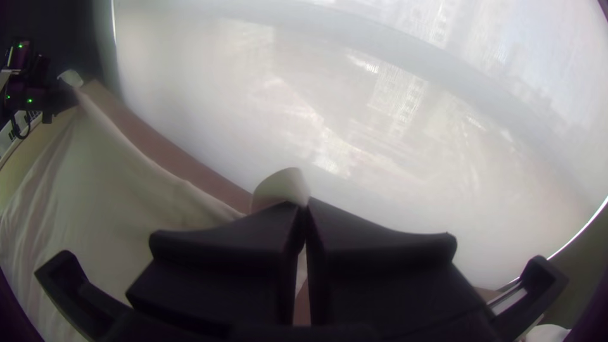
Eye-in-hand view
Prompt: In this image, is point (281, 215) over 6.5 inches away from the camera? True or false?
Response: False.

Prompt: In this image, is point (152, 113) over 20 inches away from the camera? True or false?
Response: True.

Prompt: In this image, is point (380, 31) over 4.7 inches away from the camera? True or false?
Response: True.

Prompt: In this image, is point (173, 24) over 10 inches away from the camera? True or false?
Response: True.

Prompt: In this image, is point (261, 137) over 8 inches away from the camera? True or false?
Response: True.

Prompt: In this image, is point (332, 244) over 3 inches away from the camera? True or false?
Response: False.

